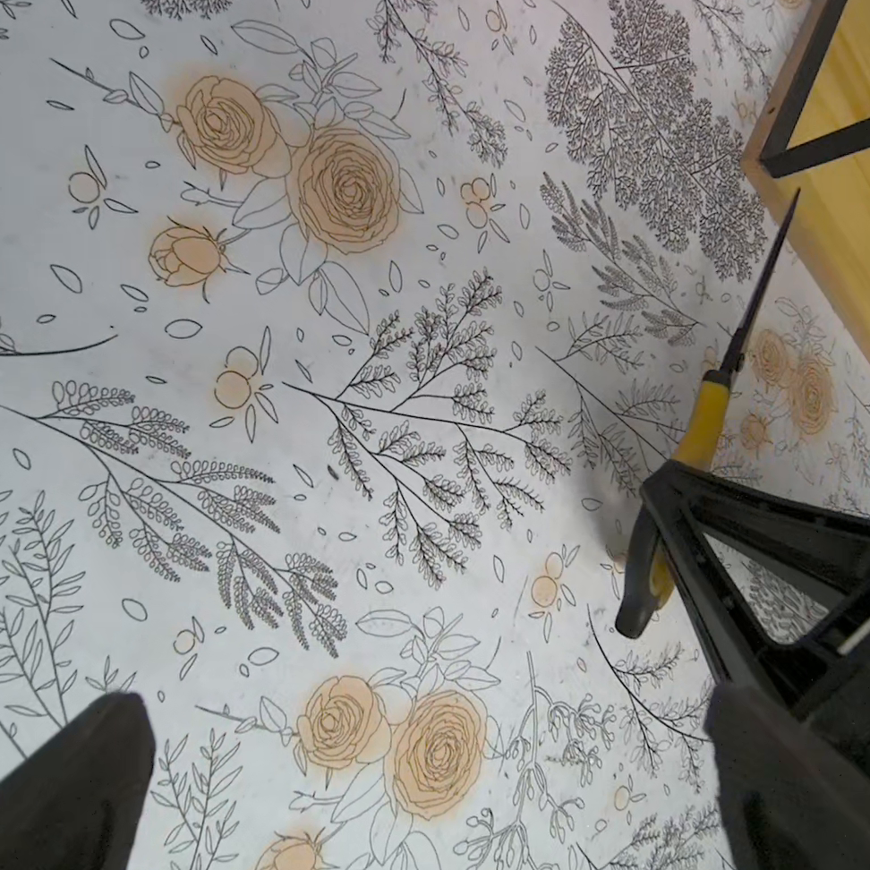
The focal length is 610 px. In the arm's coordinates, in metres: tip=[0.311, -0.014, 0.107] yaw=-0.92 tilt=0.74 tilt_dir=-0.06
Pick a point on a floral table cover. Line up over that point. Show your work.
Floral table cover: at (165, 203)
Where the gripper would land: (250, 577)
Offset right in the picture ≈ -0.026 m
Offset up in the picture ≈ 0.100 m
Picture right, in the arm's axes = (cos(yaw), sin(yaw)) = (cos(-0.92), sin(-0.92)) = (0.606, -0.796)
Picture up, in the arm's axes = (-sin(yaw), cos(yaw)) = (0.796, 0.606)
Move = offset right · picture right + offset up · picture up = -0.026 · (0.606, -0.796) + 0.100 · (0.796, 0.606) = (0.064, 0.081) m
Goal = tip + move = (0.311, -0.014) + (0.064, 0.081) = (0.375, 0.067) m
Distance to move = √(0.064² + 0.081²) = 0.103 m
Lined up to begin with (within 0.02 m)? 0.103 ≥ 0.02, so no
